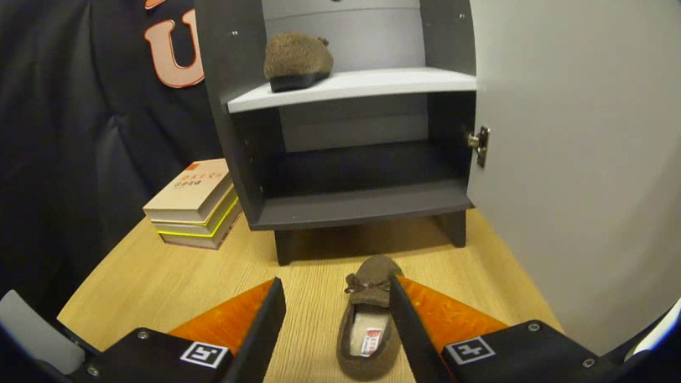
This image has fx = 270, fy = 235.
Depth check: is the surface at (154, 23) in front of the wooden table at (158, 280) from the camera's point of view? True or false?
false
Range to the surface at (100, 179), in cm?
71 cm
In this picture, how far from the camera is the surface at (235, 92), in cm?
34 cm
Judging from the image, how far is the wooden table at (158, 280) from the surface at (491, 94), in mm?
651 mm
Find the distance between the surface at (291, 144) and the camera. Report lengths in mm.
608 mm
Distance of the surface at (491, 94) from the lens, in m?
0.28 m
